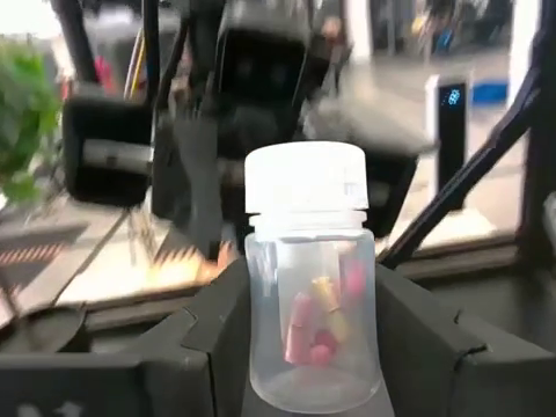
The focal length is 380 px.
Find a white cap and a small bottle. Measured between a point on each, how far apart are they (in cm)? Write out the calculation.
White cap: pixel (305, 175), depth ≈ 9.1 cm
Small bottle: pixel (315, 371), depth ≈ 8.6 cm
Gap across the image ≈ 4.6 cm
Depth gap = 9.1 − 8.6 = 0.5 cm
Distance = √(gap across the image² + depth gap²) = √(4.6² + 0.5²) = 4.6 cm
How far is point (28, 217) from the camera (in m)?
3.567
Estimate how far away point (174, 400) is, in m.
0.043
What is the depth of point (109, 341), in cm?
53.4
